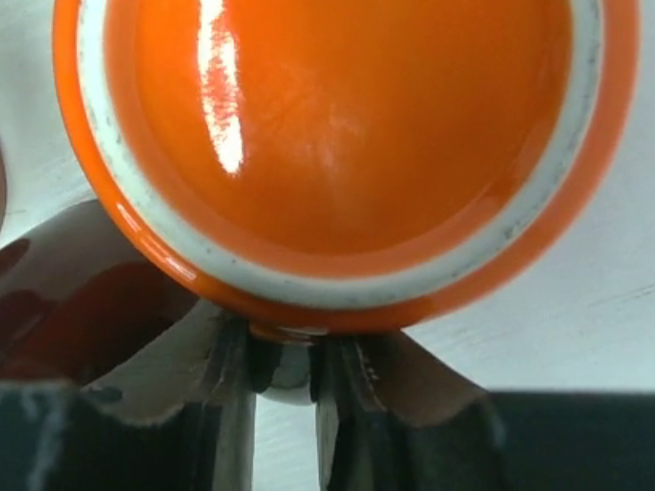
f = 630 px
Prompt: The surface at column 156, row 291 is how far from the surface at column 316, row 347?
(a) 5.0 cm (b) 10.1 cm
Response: a

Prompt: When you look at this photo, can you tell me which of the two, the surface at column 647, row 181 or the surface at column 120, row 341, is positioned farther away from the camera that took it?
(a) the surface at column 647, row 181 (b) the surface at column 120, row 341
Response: a

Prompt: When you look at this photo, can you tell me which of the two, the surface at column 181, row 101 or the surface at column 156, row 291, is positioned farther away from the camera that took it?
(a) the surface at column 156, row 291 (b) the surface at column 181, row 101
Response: a

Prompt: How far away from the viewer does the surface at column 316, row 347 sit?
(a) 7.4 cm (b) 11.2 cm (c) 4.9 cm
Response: b

